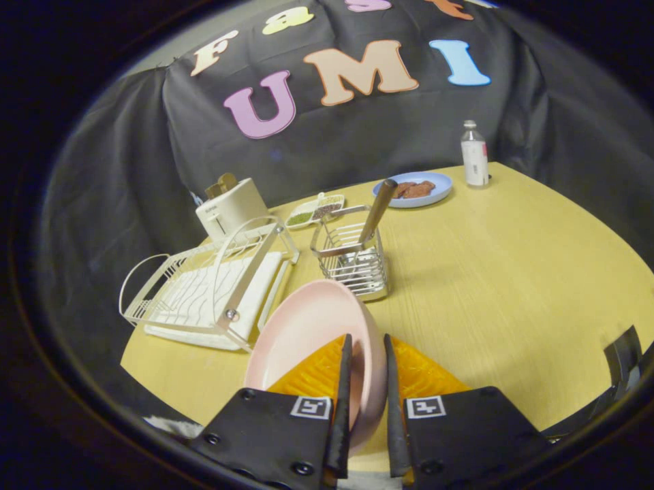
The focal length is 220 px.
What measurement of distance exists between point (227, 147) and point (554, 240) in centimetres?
111.6

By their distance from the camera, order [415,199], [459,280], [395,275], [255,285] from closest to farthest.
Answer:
[459,280] < [395,275] < [255,285] < [415,199]

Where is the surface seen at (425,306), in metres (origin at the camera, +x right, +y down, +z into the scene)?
(0.113, 0.083, 0.233)

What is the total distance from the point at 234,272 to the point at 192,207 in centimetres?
77.4

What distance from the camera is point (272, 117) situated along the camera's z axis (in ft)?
2.37

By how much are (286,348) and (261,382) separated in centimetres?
5.6

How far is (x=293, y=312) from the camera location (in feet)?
0.75

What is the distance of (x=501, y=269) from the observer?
0.753 ft

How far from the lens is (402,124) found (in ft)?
2.12

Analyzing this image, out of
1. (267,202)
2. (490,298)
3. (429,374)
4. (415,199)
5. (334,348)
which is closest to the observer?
(429,374)

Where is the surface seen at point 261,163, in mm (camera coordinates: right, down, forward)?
(-284, -382, 846)

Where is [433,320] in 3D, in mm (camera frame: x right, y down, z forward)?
(115, 96, 213)

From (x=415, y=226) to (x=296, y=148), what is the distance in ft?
2.06

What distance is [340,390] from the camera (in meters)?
0.08

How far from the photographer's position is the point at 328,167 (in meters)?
0.81

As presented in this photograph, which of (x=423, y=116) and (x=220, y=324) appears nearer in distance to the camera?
(x=220, y=324)

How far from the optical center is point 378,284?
273mm

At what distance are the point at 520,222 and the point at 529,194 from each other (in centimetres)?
18.5

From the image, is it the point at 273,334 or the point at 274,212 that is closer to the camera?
the point at 273,334

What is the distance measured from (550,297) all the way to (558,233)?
0.18 meters

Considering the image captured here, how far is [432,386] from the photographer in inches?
2.77

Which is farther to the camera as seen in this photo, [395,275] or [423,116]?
[423,116]

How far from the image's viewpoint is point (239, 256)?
528 millimetres
